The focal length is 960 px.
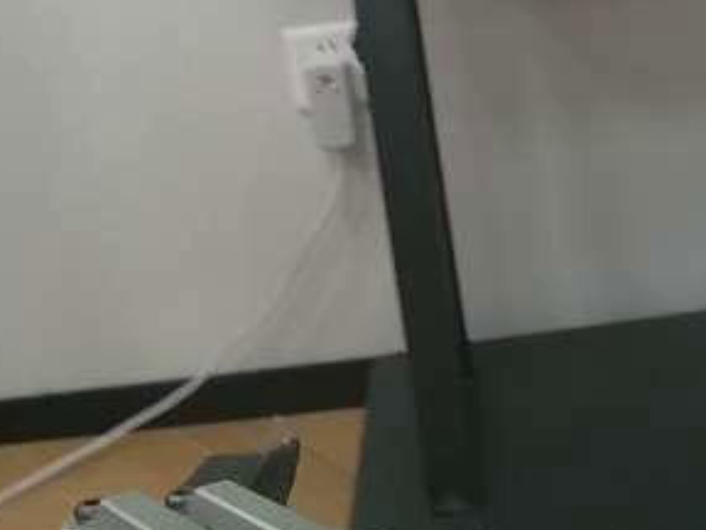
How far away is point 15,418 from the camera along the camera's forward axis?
1181mm

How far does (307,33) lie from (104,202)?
294 millimetres

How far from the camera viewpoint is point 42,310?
113.4 cm

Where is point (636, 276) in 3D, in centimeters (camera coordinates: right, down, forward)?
(30.8, 1.3, 101.9)

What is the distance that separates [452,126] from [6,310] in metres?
0.550

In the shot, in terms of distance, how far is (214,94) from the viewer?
1014 mm

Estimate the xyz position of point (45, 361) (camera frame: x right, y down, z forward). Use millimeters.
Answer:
(-349, 111, 1159)

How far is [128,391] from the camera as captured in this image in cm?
115.2

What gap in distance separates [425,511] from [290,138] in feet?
1.418

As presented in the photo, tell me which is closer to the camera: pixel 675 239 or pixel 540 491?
pixel 540 491

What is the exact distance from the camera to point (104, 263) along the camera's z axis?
3.617 ft

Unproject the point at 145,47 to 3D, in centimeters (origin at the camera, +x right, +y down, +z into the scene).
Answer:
(-20.8, -22.1, 100.6)

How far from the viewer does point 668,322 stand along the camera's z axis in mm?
974

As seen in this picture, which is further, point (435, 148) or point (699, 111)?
point (699, 111)

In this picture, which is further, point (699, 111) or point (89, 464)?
point (89, 464)

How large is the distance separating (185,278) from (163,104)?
19.5 cm

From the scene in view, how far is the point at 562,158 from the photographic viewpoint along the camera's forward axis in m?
0.985

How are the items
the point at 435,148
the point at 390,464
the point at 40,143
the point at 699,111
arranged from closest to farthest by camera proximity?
the point at 435,148, the point at 390,464, the point at 699,111, the point at 40,143

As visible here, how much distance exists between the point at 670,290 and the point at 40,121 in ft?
2.281

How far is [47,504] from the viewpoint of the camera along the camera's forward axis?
41.67 inches

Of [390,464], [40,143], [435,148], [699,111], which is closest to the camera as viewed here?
[435,148]

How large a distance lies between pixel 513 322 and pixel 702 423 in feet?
0.967

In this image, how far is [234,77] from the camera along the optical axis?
1.004 metres
